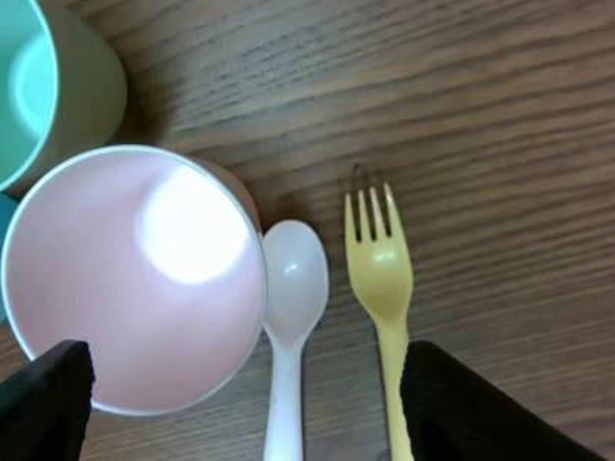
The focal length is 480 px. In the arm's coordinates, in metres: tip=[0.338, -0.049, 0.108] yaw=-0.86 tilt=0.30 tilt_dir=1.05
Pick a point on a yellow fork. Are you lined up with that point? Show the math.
Yellow fork: pixel (376, 252)
Where the gripper would land: (254, 296)
Gap right in the image ≈ 0.045 m
Gap up in the image ≈ -0.003 m
Image right, in the arm's axes = (cos(yaw), sin(yaw)) = (cos(-0.86), sin(-0.86)) = (0.652, -0.758)
Image up, in the arm's axes = (-sin(yaw), cos(yaw)) = (0.758, 0.652)
Move = gap right · image right + gap up · image up = 0.045 · (0.652, -0.758) + (-0.003) · (0.758, 0.652) = (0.027, -0.036) m
New position = tip + move = (0.338, -0.049) + (0.027, -0.036) = (0.365, -0.085) m
Distance to move = √(0.027² + (-0.036)²) = 0.045 m
Lined up (within 0.02 m)? 0.045 ≥ 0.02, so no
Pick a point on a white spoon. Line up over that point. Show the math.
White spoon: pixel (297, 267)
Where the gripper would land: (254, 296)
Gap right in the image ≈ 0.013 m
Gap up in the image ≈ -0.010 m, ignoring height (the point only appears above the landing spot because of the viewpoint)
Image right, in the arm's axes = (cos(yaw), sin(yaw)) = (cos(-0.86), sin(-0.86)) = (0.652, -0.758)
Image up, in the arm's axes = (-sin(yaw), cos(yaw)) = (0.758, 0.652)
Move = gap right · image right + gap up · image up = 0.013 · (0.652, -0.758) + (-0.010) · (0.758, 0.652) = (0.001, -0.016) m
New position = tip + move = (0.338, -0.049) + (0.001, -0.016) = (0.339, -0.065) m
Distance to move = √(0.001² + (-0.016)²) = 0.016 m
Lined up before the move (within 0.02 m)? 0.016 < 0.02, so yes
